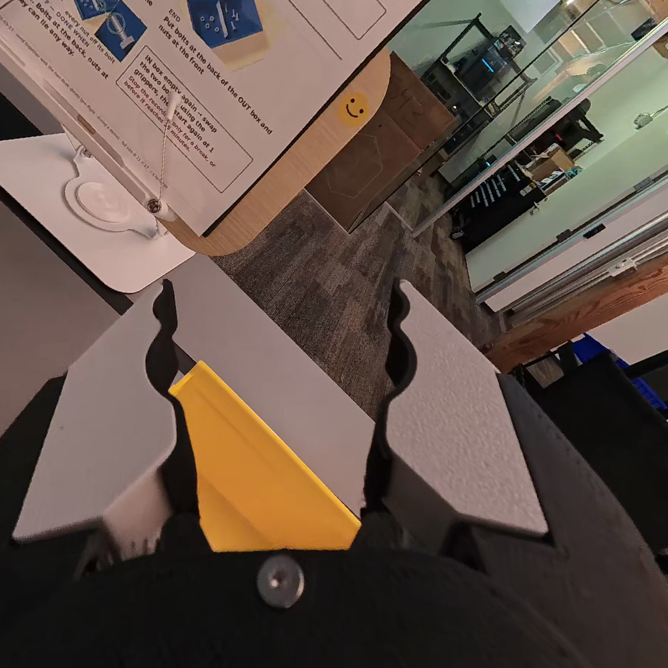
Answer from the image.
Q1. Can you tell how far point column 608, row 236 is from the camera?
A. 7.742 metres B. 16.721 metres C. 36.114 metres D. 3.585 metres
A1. D

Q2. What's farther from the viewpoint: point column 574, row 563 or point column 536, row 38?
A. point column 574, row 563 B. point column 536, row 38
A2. B

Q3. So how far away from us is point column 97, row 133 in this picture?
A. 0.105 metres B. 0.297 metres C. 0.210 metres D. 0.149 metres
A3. B

